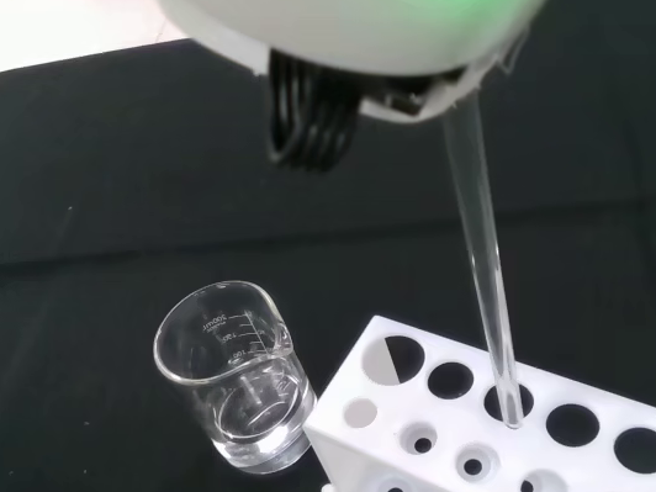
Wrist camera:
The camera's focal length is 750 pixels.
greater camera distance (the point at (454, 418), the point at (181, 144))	the point at (181, 144)
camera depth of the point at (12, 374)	553 millimetres
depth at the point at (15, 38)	2841 millimetres
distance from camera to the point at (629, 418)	317 millimetres
